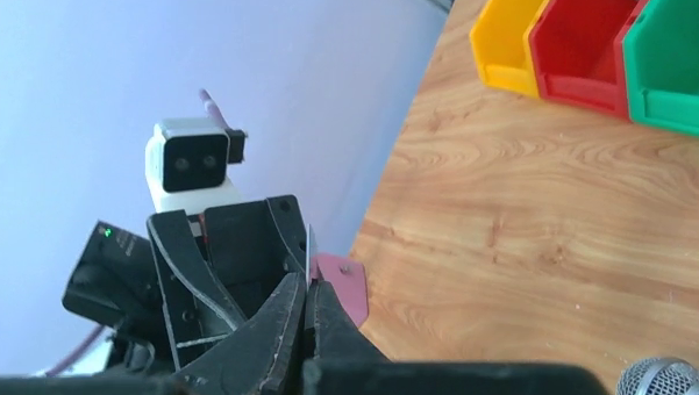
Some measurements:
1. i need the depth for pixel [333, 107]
33.6 inches
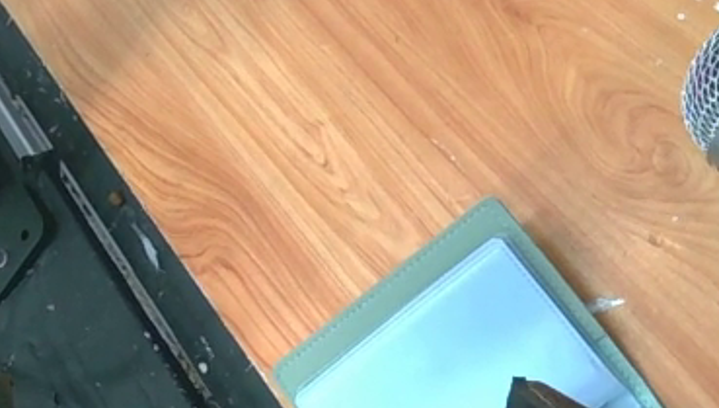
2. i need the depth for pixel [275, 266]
13.7 inches
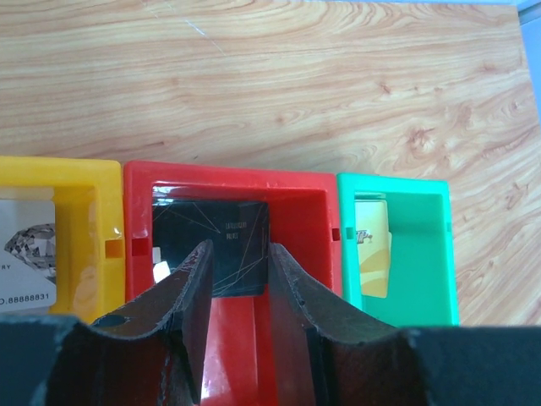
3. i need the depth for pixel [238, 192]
7.5 inches
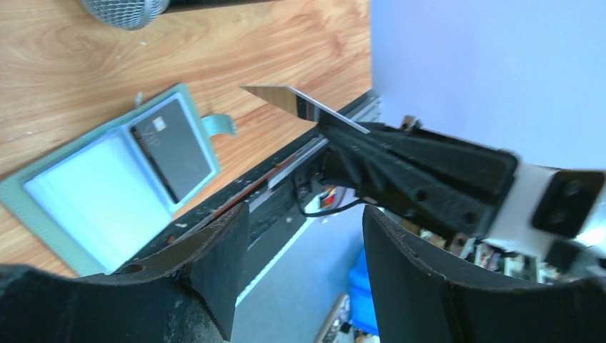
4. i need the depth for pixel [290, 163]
18.5 inches
